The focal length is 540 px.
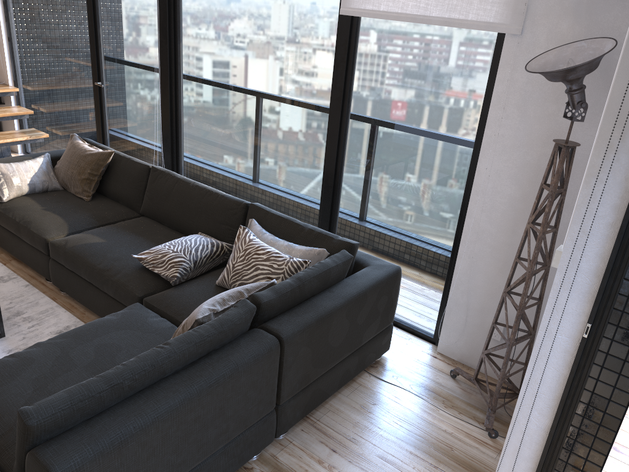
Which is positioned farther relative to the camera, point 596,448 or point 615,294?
point 596,448

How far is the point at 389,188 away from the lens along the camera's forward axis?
327 centimetres

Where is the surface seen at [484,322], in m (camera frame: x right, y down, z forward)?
(0.94, 0.43, 3.02)

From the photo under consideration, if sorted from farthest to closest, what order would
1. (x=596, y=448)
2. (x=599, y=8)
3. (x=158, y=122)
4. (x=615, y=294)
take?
1. (x=158, y=122)
2. (x=599, y=8)
3. (x=596, y=448)
4. (x=615, y=294)

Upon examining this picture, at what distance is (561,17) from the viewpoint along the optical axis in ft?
7.80

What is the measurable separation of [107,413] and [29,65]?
496 cm

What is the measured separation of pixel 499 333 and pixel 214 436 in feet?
4.76

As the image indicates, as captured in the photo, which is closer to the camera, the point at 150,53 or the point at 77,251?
the point at 77,251

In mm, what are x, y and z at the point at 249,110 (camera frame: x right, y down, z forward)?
(-453, -933, 3808)

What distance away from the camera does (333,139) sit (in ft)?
11.1

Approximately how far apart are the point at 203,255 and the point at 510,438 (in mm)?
1865

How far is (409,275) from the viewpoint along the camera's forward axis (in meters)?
3.35

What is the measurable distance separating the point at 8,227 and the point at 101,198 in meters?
0.66

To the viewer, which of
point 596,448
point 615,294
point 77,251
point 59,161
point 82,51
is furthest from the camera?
point 82,51

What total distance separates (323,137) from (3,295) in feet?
7.33

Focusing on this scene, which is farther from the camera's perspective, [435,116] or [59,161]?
[59,161]

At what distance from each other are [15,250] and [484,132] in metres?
3.14

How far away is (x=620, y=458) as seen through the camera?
264 cm

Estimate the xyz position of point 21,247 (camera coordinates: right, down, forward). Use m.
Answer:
(-1.97, 0.02, 3.67)

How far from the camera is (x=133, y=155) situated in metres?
4.84

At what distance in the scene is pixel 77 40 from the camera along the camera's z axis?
16.0 ft

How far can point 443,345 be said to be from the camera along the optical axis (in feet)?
10.6

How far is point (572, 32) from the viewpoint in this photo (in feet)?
7.77
